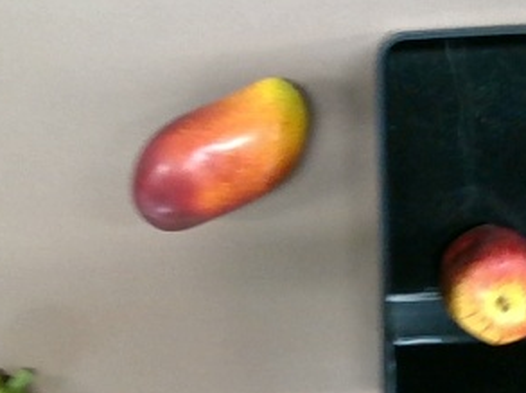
Between the oblong red-and-yellow fruit at (221, 153) and the apple, which has the smaller pixel column number, counting from the image's left edge: the oblong red-and-yellow fruit at (221, 153) or the apple?
Answer: the oblong red-and-yellow fruit
Suppose a half-photo thumbnail must include the box at (505, 130). Which half, right or left, should it show?
Answer: right
To bring the apple toward the oblong red-and-yellow fruit at (221, 153), should the gripper drag it rightward in the image?
Answer: no
Reading the photo as a north-up map, which of the apple or the oblong red-and-yellow fruit at (221, 153) would you reach first when walking in from its northern edge?
Answer: the oblong red-and-yellow fruit
